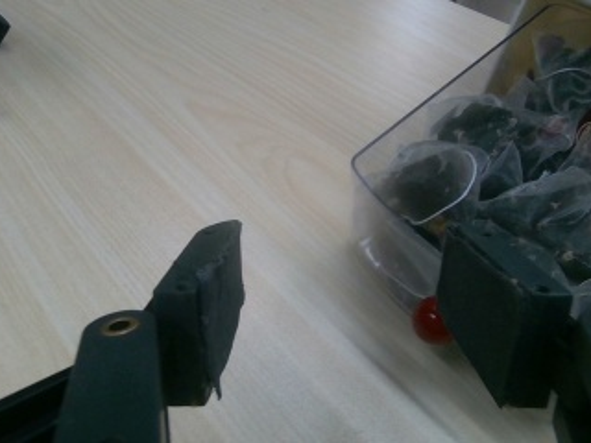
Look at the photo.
Operator: Estimate how far from the lens the spot at (x=185, y=113) is. (Unit: inches) Tell me briefly.
Robot: 11 inches or so.
Operator: Of the spot at (x=361, y=264) and the spot at (x=0, y=52), which is a longer way from the camera? Answer in a sentence.
Robot: The more distant is the spot at (x=0, y=52).
Operator: depth from camera for the spot at (x=403, y=283)
(Unit: inches) Answer in a sentence.
Robot: The depth is 7 inches.
Operator: From this vantage point, how far off is the spot at (x=331, y=366) (inches)? Answer in a sentence.
Robot: It's roughly 6 inches from the lens.
Operator: What is the depth value of the spot at (x=289, y=131) (inches)? Tell me briefly.
Robot: Roughly 10 inches.
Operator: How far does the spot at (x=289, y=131) sit from the spot at (x=361, y=264) (inches)? Tell me briefly.
Robot: Roughly 4 inches in a straight line.
